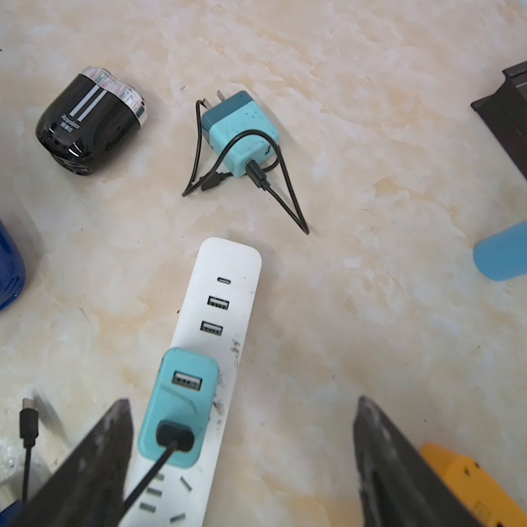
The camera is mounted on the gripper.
<question>Need the left-right offset of the teal adapter at (180, 403) wrt the fingertips. Report lengths in inches. Round it.</question>
<answer>Something like 1 in to the left.</answer>
<question>To line the hand up with the white power strip, how far left or right, and how far up or down in inches? Round it.</question>
<answer>Move 2 in to the left and 5 in down.</answer>
<question>Would the gripper still be short of the teal adapter at (180, 403) after advancing 0.6 in in the direction it points?</question>
<answer>yes</answer>
